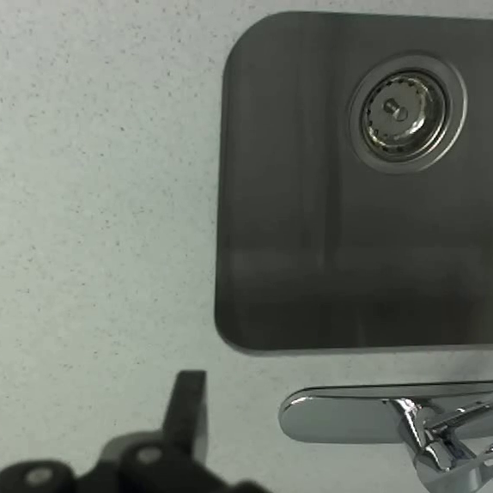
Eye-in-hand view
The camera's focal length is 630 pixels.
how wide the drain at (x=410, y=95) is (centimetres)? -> 11
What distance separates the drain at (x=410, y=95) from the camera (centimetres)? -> 59
